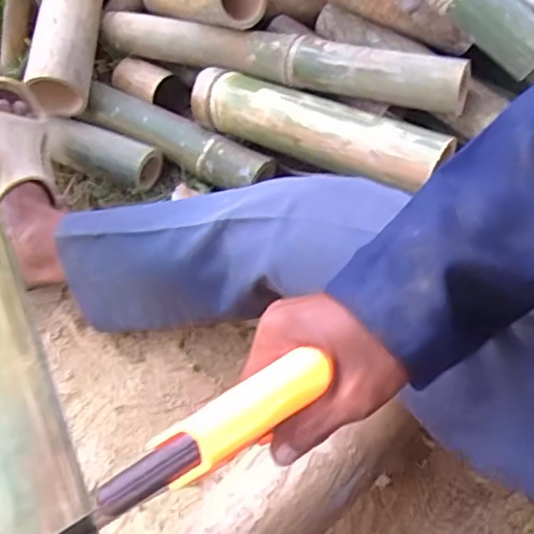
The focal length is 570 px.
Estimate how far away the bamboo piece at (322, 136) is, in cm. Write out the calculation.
Opposite edges: (191, 94), (435, 168)
Real size ≈ 32.6 cm
Apparent size = √((435 − 191)² + (168 − 94)²) = 255 px
Depth = focal length × real size ÷ apparent size = 570 × 32.6 ÷ 255 = 72.9 cm
